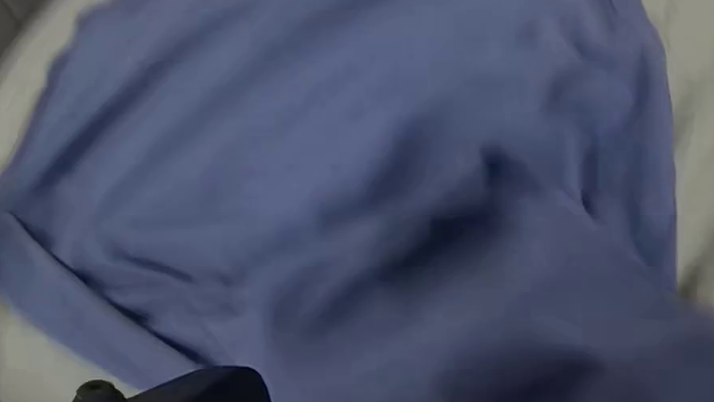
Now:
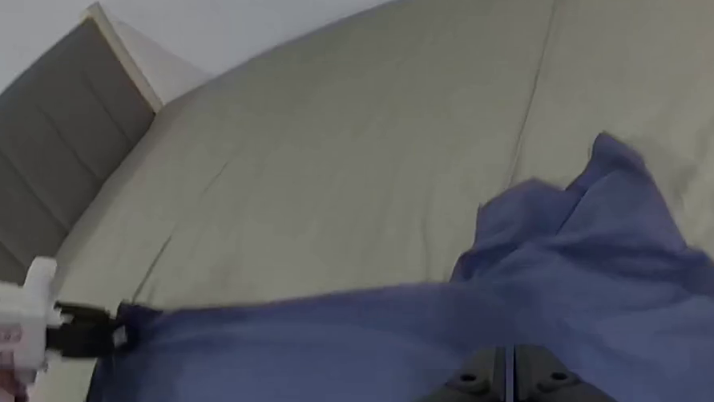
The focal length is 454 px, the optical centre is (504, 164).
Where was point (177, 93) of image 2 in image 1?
out of view
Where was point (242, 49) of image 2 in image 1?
out of view
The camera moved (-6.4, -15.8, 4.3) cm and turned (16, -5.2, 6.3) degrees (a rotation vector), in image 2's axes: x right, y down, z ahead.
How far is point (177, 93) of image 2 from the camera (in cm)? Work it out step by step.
Same point in image 1: out of view, so can't triangulate
Estimated depth: about 110.5 cm
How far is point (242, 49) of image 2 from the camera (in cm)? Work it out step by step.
Same point in image 1: out of view, so can't triangulate
Estimated depth: about 103.9 cm
